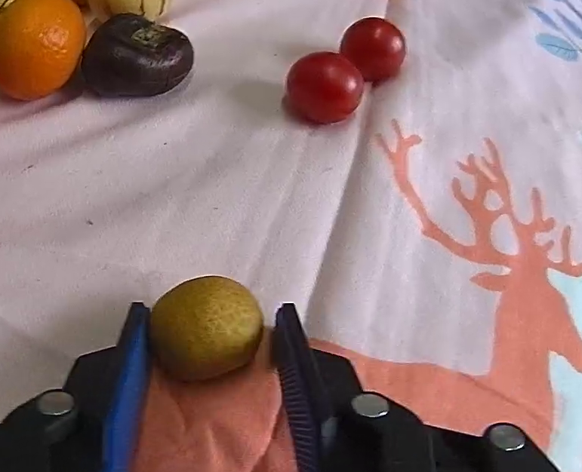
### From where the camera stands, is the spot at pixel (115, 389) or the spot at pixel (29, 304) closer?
spot at pixel (115, 389)

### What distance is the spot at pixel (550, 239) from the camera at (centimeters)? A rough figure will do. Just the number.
18

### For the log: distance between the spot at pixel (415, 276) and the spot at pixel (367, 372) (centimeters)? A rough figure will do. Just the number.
4

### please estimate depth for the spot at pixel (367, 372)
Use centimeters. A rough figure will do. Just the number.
13

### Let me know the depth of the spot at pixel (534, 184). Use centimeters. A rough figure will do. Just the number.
19

